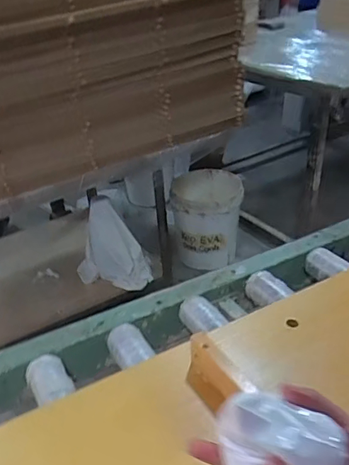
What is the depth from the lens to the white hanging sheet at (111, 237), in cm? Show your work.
Edge pixels: (108, 198), (108, 282)
Physical size across the line of sight ≈ 32.7 cm
Apparent size = 282 - 198 = 84 px
Focal length ≈ 480 px
Depth = focal length * physical size / apparent size = 480 * 32.7 / 84 = 186.9 cm
